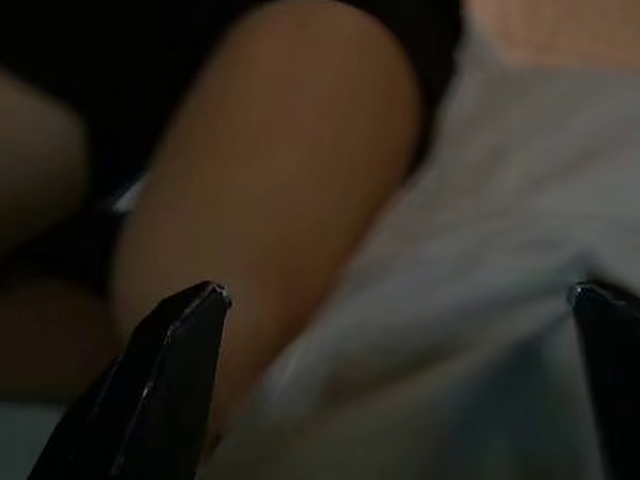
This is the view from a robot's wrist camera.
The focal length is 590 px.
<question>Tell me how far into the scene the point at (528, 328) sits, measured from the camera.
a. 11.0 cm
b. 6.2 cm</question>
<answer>a</answer>
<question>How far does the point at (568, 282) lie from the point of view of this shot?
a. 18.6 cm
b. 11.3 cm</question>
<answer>b</answer>
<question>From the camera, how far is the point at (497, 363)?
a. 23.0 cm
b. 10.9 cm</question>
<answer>b</answer>
